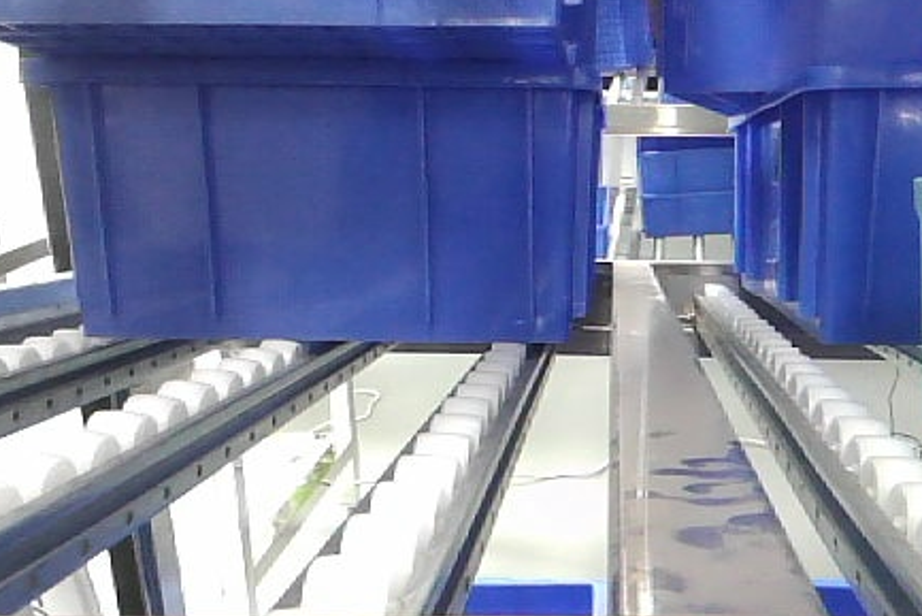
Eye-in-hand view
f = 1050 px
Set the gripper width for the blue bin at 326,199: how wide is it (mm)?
171 millimeters
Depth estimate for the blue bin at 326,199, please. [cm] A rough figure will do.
66 centimeters
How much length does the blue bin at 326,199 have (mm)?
333 millimeters
